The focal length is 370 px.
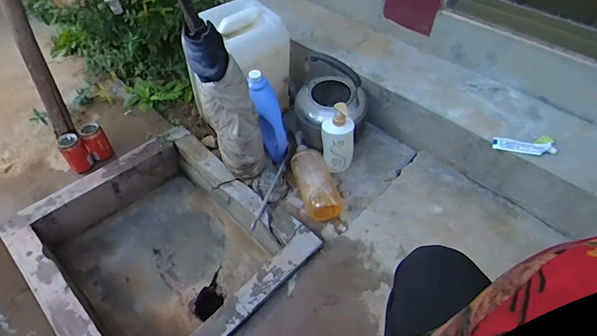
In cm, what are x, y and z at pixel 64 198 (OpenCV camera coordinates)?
(-66.5, 8.8, 105.3)

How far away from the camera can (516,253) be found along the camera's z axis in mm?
944

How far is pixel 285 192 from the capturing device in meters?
1.127

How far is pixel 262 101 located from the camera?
103.8 centimetres

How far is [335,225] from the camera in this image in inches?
41.95

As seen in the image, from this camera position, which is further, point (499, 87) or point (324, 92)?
point (324, 92)

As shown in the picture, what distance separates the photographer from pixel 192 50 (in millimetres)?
769

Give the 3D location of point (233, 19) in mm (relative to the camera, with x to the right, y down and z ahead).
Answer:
(-191, -438, 1090)

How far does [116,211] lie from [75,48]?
87.4cm

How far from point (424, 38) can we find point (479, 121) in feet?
1.252

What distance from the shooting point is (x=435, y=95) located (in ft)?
3.745

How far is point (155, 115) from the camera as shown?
1.390 m

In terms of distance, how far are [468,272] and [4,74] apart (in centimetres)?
188.6

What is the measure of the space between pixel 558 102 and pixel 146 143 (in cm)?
128.9

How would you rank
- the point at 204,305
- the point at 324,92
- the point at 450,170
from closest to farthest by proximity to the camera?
the point at 204,305, the point at 450,170, the point at 324,92

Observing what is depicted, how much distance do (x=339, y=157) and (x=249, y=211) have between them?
313 mm

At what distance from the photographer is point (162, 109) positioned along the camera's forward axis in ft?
4.705

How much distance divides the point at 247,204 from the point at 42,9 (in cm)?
105.8

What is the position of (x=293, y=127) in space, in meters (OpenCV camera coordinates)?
(-0.017, -0.147, 1.339)

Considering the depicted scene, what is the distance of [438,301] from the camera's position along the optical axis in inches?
19.91

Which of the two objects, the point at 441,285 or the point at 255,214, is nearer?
the point at 441,285

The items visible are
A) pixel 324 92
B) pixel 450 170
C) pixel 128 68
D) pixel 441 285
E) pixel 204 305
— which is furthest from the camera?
pixel 128 68

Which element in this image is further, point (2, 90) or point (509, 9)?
point (2, 90)
